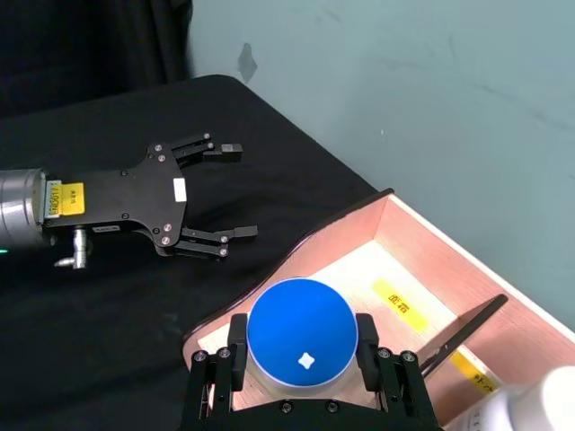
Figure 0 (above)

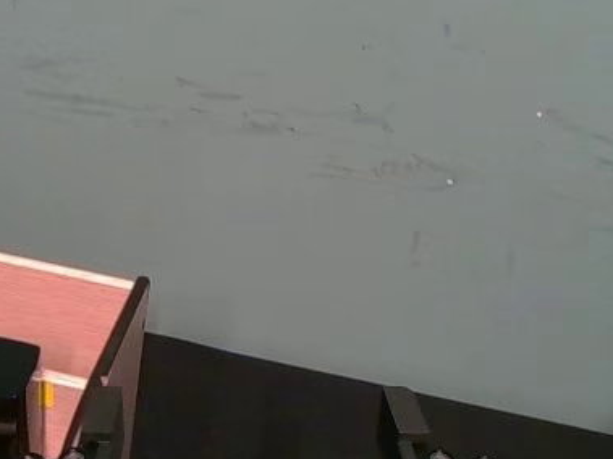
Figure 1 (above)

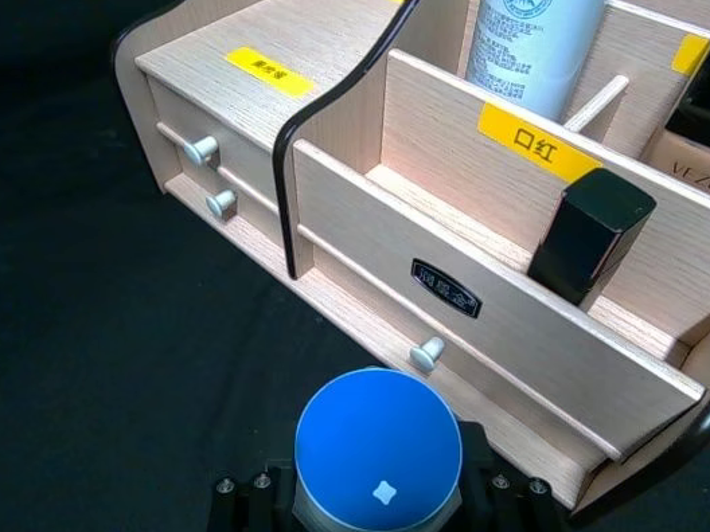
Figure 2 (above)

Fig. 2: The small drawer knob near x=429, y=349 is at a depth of 225 mm.
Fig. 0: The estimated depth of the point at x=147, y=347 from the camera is 321 mm.
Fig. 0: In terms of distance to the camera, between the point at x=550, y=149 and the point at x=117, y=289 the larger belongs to the point at x=117, y=289.
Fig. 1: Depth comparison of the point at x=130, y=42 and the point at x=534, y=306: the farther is the point at x=534, y=306.
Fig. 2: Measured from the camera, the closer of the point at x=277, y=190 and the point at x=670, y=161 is the point at x=670, y=161.
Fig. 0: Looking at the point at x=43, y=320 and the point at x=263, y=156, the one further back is the point at x=263, y=156.
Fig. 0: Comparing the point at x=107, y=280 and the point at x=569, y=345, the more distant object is the point at x=107, y=280.
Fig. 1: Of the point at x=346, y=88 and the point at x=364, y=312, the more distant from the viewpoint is the point at x=364, y=312.
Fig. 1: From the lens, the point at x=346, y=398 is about 440 mm away.
